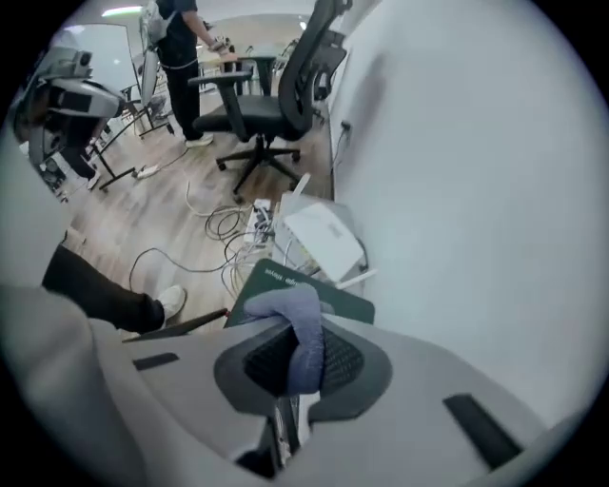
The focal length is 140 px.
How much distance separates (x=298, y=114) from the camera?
51.7 centimetres

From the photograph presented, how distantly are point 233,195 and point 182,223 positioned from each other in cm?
36.3

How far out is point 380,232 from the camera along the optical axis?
35.1cm

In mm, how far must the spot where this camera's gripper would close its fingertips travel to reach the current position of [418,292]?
221

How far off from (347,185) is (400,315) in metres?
0.599

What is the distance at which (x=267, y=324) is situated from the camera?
0.280 feet

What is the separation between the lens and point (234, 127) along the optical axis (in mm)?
478

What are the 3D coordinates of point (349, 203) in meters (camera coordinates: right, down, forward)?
(0.183, -0.174, 0.600)

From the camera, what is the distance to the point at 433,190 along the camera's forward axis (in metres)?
0.196

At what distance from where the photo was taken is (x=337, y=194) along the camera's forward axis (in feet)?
2.673

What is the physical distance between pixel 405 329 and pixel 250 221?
646 millimetres

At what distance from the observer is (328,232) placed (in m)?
0.322

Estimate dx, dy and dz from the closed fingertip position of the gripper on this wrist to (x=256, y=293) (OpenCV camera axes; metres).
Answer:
(-0.076, 0.028, 0.111)

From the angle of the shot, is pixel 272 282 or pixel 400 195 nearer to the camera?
pixel 272 282

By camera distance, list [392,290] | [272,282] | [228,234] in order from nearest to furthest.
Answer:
[272,282] → [392,290] → [228,234]

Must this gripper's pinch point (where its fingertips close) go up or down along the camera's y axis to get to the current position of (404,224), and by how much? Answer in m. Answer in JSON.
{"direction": "up", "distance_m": 0.093}

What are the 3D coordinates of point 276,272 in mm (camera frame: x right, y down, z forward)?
(-55, 51, 244)

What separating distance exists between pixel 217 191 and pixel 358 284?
3.282 feet

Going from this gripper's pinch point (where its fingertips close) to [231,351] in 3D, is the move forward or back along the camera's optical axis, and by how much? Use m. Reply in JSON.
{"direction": "back", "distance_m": 0.053}

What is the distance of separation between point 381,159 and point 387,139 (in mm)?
64

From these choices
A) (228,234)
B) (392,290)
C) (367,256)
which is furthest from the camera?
(228,234)

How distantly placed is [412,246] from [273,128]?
70.8 cm

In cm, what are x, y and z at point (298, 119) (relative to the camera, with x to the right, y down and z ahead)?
(-4.3, -56.7, 53.7)

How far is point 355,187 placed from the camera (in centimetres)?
55.5

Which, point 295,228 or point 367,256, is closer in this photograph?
point 295,228

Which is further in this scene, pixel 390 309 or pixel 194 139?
pixel 194 139

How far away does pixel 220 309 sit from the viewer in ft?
1.657
